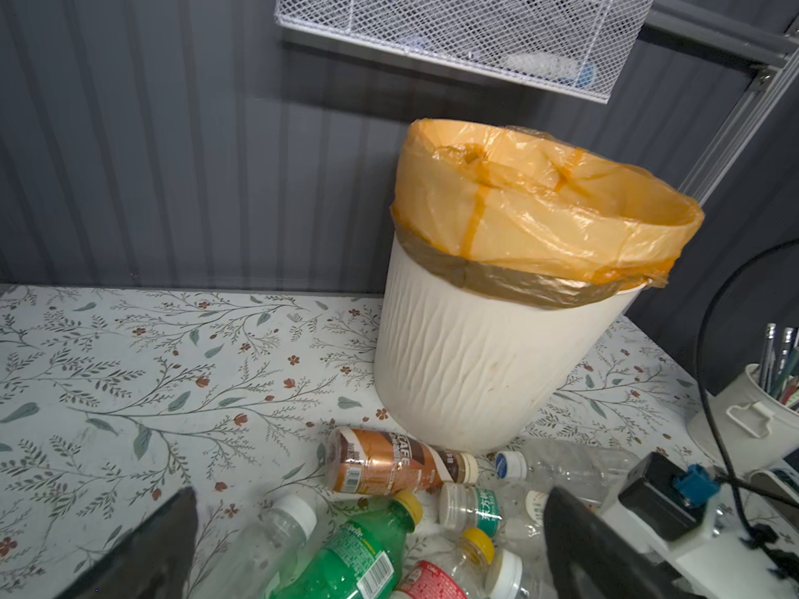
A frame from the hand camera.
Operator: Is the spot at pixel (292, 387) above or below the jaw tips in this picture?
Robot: above
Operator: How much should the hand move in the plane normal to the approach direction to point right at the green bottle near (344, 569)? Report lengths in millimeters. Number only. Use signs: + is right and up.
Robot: -16, -193
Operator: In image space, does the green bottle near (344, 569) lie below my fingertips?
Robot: yes
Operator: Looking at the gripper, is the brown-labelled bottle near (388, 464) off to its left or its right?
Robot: right
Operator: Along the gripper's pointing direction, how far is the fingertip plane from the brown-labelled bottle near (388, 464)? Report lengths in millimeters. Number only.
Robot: 179
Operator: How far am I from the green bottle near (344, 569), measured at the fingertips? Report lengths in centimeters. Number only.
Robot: 21.5
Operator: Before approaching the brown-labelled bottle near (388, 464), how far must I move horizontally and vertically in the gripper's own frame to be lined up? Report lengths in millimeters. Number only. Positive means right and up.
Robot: 22, -188
